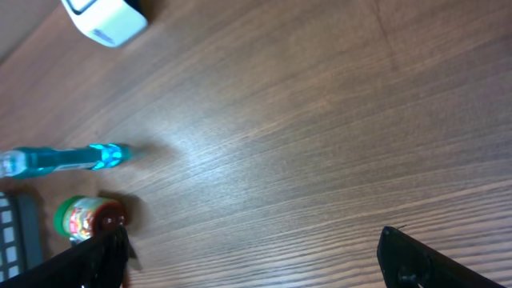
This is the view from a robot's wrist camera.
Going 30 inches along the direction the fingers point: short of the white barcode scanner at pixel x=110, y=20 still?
No

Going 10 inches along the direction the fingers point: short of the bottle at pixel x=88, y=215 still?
No

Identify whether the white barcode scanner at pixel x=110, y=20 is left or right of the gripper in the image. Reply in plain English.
In the photo, the white barcode scanner at pixel x=110, y=20 is found to the left of the gripper.

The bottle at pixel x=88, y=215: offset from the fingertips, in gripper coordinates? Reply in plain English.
Measured from the fingertips in gripper coordinates, the bottle at pixel x=88, y=215 lies 235 millimetres to the left, 173 millimetres down and 216 millimetres forward.

